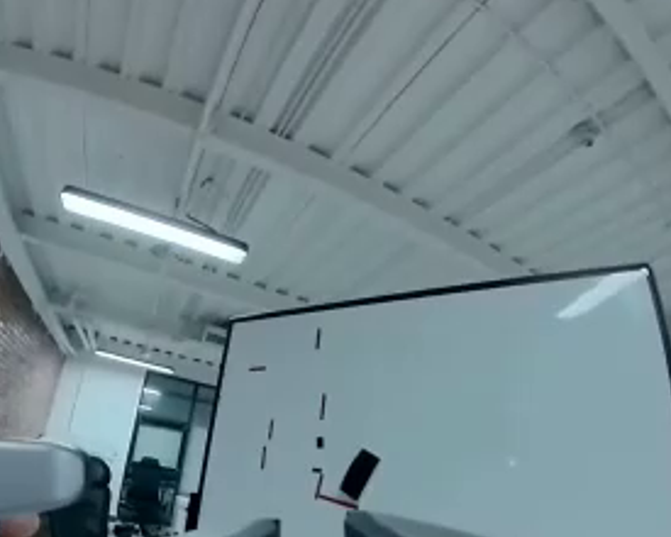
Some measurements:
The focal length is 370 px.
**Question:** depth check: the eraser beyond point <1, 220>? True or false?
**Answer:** false

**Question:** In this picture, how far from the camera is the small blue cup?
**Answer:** I'd need a view that shows the small blue cup, and this one doesn't.

